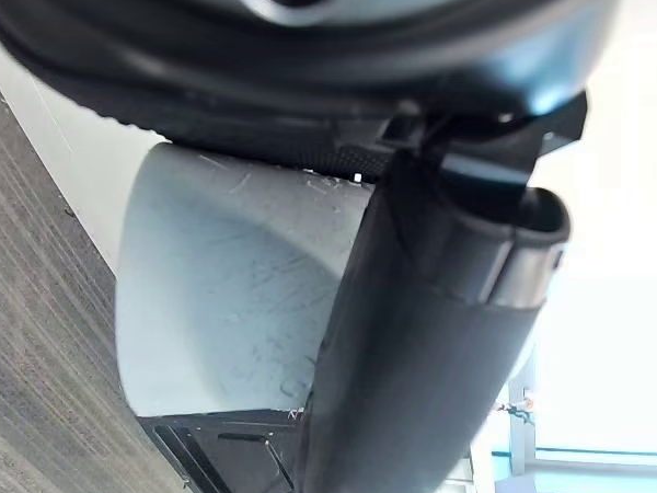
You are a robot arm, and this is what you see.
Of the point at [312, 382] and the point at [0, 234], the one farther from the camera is the point at [0, 234].
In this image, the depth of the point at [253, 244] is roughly three inches.
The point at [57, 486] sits twenty-five inches from the camera.
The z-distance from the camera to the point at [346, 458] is three inches.
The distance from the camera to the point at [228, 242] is three inches.
